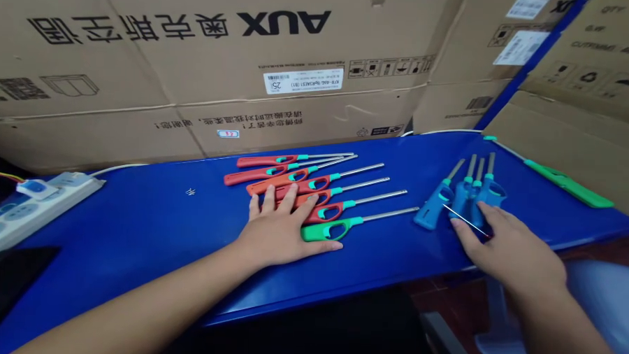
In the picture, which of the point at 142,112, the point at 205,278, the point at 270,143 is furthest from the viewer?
the point at 270,143

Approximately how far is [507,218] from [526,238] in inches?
2.52

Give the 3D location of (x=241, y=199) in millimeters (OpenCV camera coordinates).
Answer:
(-138, 54, 425)

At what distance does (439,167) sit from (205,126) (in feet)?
1.661

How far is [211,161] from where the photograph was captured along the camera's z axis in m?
0.530

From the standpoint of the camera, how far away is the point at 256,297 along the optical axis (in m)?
0.301

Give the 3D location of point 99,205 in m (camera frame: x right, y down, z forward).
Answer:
(-0.387, 0.065, 0.404)

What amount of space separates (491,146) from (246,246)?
2.056ft

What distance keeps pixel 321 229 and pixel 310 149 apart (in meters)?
0.278

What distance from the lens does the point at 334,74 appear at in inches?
15.39

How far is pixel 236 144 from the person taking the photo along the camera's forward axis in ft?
1.661

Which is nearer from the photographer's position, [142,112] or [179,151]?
[142,112]

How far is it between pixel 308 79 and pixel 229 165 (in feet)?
0.983

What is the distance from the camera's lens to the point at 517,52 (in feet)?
1.452

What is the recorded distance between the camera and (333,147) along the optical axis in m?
0.555

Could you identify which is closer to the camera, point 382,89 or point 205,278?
point 205,278

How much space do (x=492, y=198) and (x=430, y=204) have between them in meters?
0.116

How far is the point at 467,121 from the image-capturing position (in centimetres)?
60.8

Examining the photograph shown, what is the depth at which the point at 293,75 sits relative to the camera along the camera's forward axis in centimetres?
37.8

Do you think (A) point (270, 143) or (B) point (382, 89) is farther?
(A) point (270, 143)

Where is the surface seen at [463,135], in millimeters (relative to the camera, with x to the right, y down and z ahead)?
(406, -152, 611)

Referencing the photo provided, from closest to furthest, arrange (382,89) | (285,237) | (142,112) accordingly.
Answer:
(285,237) → (142,112) → (382,89)

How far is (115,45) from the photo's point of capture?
0.955 ft
